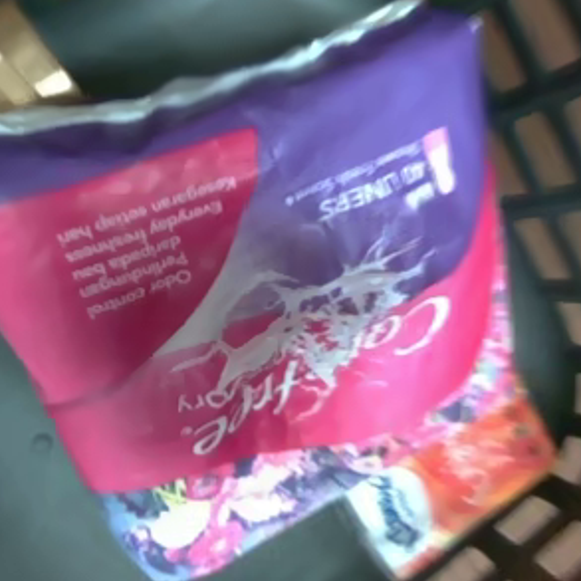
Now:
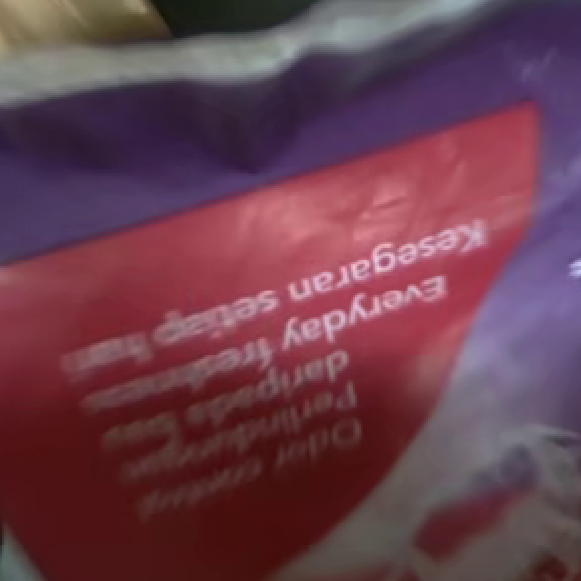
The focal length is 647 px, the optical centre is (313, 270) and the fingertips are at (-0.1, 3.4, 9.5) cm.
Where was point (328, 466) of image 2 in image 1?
[175, 292]
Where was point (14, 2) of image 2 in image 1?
[0, 85]
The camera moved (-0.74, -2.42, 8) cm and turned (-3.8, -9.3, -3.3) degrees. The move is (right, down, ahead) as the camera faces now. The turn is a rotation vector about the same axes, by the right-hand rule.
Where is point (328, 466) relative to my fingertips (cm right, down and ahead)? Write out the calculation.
Same point in image 1: (175, 292)
Lens distortion: small
Corrected for the turn = (175, 292) rotated by (3.8, 9.3, 3.3) degrees = (282, 244)
Shift in y = 244 − 466 = -222 px
Pixels from centre = 244 − 270 = -26 px
Depth = (focal length × move down − pixels from centre × move ahead) / shift = (647 × (-2.42) − (-26) × 8) / (-222) = (-1565.74 − (-208)) / (-222) = -1357.74 / (-222) = 6.1 cm
Right of the camera = (x − centre x) × depth / focal length = (328 − 313) × 6.1 / 647 = 0.1 cm
Down from the camera = (y − centre y) × depth / focal length = (466 − 270) × 6.1 / 647 = 1.8 cm
From the fingertips = (right, down, depth) − fingertips = (0.1, 1.8, 6.1) − (-0.1, 3.4, 9.5) = (0.2, -1.6, -3.4) cm
If I closed now, would that point be between the fingertips? no
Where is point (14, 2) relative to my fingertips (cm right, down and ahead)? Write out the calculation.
Same point in image 1: (0, 85)
Lens distortion: small
Corrected for the turn = (0, 85) rotated by (3.8, 9.3, 3.3) degrees = (128, 36)
Shift in x = 128 − 14 = 114 px
Pixels from centre = 128 − 313 = -185 px
Depth = (focal length × move right − pixels from centre × move ahead) / shift = (647 × (-0.74) − (-185) × 8) / 114 = (-478.78 − (-1480)) / 114 = 1001.22 / 114 = 8.8 cm
Right of the camera = (x − centre x) × depth / focal length = (14 − 313) × 8.8 / 647 = -4.1 cm
Down from the camera = (y − centre y) × depth / focal length = (2 − 270) × 8.8 / 647 = -3.6 cm
From the fingertips = (right, down, depth) − fingertips = (-4.1, -3.6, 8.8) − (-0.1, 3.4, 9.5) = (-4.0, -7.0, -0.7) cm
If I closed now, would that point be between the fingertips? no
